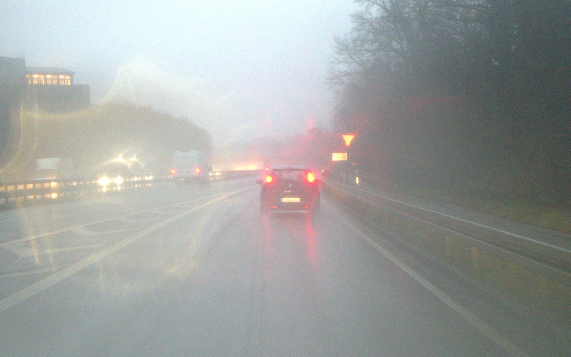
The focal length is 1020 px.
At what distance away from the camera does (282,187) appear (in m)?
27.2

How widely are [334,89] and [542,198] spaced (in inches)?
699

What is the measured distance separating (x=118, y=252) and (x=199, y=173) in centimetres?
5506

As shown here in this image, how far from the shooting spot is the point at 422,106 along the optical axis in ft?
156

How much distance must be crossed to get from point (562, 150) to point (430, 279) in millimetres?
19616

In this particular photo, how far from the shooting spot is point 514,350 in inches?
335

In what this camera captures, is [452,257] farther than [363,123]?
No

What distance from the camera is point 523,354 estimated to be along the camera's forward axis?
27.3 ft

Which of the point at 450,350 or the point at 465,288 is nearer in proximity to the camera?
the point at 450,350

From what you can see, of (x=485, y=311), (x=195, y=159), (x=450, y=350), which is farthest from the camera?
(x=195, y=159)

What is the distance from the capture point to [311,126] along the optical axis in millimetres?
48221

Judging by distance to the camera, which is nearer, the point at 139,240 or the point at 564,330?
the point at 564,330

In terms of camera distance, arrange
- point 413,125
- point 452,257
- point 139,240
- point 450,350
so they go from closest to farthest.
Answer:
1. point 450,350
2. point 452,257
3. point 139,240
4. point 413,125

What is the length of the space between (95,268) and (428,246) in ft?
19.3

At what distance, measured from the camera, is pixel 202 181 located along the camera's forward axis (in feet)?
239

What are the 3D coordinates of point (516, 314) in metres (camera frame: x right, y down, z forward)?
(2.38, 1.41, 10.43)

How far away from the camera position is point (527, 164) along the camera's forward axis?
129 feet

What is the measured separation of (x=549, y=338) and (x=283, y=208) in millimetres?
18007

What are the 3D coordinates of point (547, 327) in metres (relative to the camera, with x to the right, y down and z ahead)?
(2.49, 1.43, 9.60)

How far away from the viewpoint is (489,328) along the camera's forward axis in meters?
9.86

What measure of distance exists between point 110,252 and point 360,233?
103ft

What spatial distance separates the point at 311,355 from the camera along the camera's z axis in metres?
8.28

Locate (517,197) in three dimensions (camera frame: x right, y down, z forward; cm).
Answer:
(740, 73, 3227)
